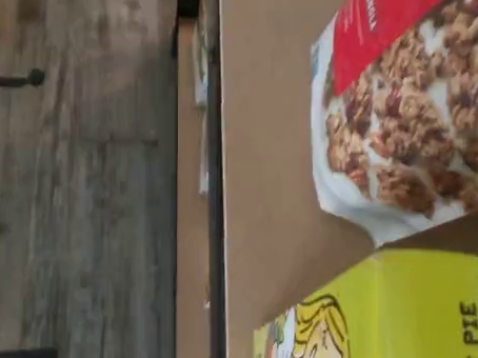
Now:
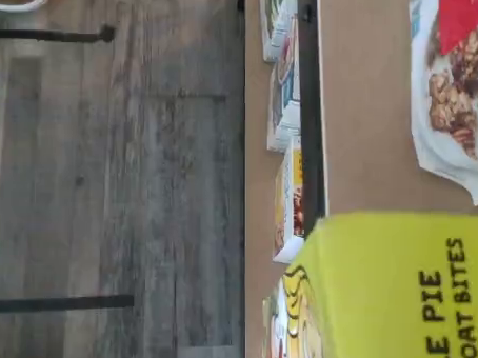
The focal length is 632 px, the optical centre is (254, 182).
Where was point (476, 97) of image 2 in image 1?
[367, 137]
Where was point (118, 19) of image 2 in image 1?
[48, 64]
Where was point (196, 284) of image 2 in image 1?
[125, 335]
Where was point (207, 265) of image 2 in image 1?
[138, 315]
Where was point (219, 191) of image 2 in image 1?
[151, 237]
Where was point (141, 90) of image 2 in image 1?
[71, 134]
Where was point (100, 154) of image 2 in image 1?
[26, 200]
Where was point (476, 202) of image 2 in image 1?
[377, 244]
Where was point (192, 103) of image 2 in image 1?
[124, 148]
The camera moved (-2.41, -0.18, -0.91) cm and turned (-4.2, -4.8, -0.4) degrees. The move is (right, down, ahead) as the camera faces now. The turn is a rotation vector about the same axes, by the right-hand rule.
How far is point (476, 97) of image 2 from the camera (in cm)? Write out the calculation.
Same point in image 1: (367, 137)
Lens distortion: small
Corrected for the turn = (367, 137) rotated by (4.2, 4.8, 0.4) degrees = (424, 90)
Disparity in x = 424 − 476 = -52 px
Pixels from centre = 424 − 254 = 170 px
Depth = (focal length × move right − pixels from centre × move ahead) ÷ disparity = (632 × (-2.41) − 170 × (-0.91)) ÷ (-52) = (-1523.12 − (-154.7)) ÷ (-52) = -1368.42 ÷ (-52) = 26.3 cm
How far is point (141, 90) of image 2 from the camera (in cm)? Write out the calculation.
Same point in image 1: (71, 134)
Lens distortion: small
Corrected for the turn = (71, 134) rotated by (4.2, 4.8, 0.4) degrees = (126, 87)
Disparity in x = 126 − 141 = -15 px
Pixels from centre = 126 − 254 = -128 px
Depth = (focal length × move right − pixels from centre × move ahead) ÷ disparity = (632 × (-2.41) − (-128) × (-0.91)) ÷ (-15) = (-1523.12 − 116.48) ÷ (-15) = -1639.6 ÷ (-15) = 109.3 cm
